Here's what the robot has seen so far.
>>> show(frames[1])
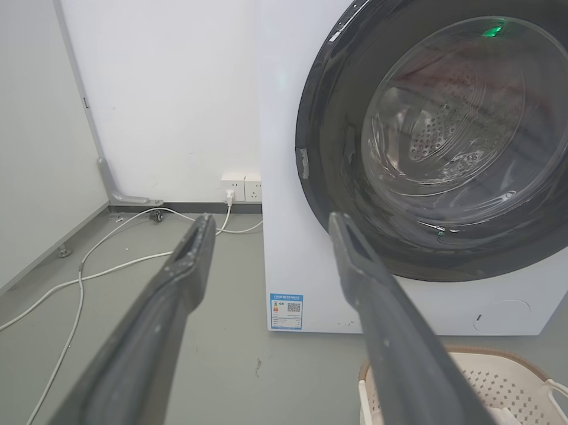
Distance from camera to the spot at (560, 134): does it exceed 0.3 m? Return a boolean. true
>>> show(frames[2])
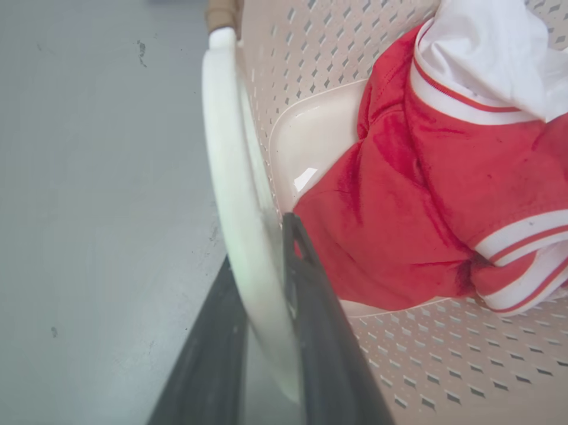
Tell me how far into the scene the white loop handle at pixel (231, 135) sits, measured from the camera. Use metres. 0.070
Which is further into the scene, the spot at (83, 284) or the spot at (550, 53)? spot at (83, 284)
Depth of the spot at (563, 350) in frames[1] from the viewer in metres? 0.623
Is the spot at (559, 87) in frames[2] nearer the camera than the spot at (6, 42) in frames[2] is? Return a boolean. true
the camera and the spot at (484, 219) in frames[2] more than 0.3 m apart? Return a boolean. false
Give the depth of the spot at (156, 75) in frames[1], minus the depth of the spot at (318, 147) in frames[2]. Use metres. 0.712
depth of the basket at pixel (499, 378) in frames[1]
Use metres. 0.485
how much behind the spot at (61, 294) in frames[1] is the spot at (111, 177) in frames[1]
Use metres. 0.324
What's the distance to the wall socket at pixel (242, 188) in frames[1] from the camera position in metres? 1.156
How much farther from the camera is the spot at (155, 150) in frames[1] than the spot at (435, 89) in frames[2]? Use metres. 0.922
